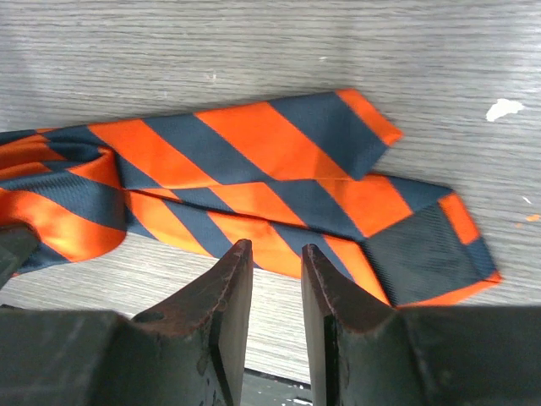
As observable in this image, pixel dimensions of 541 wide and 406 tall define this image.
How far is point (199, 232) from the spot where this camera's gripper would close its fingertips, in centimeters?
4.7

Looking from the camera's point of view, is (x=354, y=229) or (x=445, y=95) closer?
(x=445, y=95)

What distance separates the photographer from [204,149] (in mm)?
155

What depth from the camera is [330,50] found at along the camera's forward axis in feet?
0.413

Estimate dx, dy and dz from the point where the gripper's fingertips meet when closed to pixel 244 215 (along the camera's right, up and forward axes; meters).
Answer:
(-0.014, 0.014, 0.021)

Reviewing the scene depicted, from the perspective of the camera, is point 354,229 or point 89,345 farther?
point 354,229

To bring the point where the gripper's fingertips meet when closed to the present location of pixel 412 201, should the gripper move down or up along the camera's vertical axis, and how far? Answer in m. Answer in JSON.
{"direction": "up", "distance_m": 0.020}

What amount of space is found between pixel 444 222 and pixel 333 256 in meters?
0.048

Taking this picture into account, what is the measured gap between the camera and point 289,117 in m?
0.138

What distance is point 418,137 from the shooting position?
13.2 centimetres

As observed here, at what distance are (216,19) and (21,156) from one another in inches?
4.19

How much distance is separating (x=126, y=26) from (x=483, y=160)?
14.4cm

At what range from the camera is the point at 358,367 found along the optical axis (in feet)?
0.162

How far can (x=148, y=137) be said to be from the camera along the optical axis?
16.2cm

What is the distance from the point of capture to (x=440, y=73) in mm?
119

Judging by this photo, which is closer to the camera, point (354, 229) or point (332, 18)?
point (332, 18)

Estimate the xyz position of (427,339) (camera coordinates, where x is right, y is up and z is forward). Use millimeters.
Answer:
(14, -12, 32)

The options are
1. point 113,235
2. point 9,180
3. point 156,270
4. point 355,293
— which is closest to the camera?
point 355,293

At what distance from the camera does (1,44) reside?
16.7 centimetres

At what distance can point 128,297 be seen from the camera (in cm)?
24.6

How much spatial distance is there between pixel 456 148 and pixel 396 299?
7.3 cm

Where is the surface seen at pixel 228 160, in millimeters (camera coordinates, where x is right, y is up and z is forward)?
(-17, 18, 154)

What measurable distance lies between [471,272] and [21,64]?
0.219 metres

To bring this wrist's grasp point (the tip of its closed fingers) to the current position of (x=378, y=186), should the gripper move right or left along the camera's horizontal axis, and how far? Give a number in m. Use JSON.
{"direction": "right", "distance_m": 0.041}

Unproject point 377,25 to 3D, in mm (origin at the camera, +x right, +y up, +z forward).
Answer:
(35, 58, 118)

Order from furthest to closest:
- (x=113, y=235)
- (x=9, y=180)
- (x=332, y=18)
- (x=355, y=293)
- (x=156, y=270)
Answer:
(x=156, y=270), (x=113, y=235), (x=9, y=180), (x=332, y=18), (x=355, y=293)
